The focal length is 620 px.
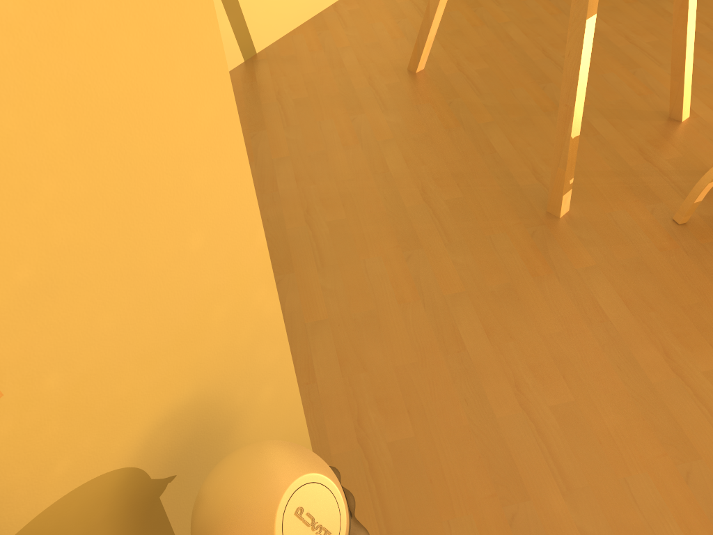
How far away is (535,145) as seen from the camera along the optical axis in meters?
2.19

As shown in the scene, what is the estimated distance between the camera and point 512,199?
1.99 m

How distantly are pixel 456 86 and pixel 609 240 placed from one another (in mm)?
1014

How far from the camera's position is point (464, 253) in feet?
5.99

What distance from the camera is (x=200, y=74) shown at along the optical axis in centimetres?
71

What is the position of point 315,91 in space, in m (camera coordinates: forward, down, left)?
(2.56, -0.73, 0.17)

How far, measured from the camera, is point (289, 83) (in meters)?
2.62

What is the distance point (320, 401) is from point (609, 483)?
0.66 metres

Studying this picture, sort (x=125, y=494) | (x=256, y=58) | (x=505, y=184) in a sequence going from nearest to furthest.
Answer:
1. (x=125, y=494)
2. (x=505, y=184)
3. (x=256, y=58)

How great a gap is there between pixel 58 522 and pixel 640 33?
291 centimetres

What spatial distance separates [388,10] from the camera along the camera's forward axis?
122 inches

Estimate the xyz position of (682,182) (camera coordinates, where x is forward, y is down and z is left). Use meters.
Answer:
(1.99, -0.27, -1.05)

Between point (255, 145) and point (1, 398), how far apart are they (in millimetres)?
1766

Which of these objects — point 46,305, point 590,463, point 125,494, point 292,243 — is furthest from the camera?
point 292,243

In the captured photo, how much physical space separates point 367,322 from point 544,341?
461 mm

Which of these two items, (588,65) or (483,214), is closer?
(588,65)

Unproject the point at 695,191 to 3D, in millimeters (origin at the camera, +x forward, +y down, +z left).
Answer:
(1796, -222, -988)

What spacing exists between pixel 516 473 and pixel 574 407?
0.23 metres

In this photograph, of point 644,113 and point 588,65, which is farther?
point 644,113

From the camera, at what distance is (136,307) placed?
2.49 feet

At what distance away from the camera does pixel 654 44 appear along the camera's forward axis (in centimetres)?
267

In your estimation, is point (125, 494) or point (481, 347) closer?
point (125, 494)

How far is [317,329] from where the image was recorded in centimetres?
165
